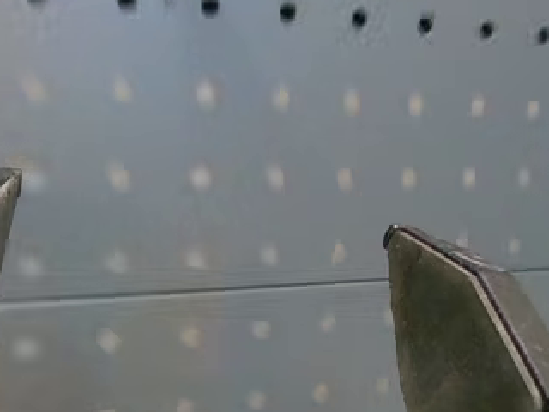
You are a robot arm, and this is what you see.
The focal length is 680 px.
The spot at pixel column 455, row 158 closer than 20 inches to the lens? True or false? True
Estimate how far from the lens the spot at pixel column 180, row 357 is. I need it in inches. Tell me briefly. Roughly 7.8 inches.
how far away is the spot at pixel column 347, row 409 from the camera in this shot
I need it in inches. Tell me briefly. Somewhere near 8.9 inches.
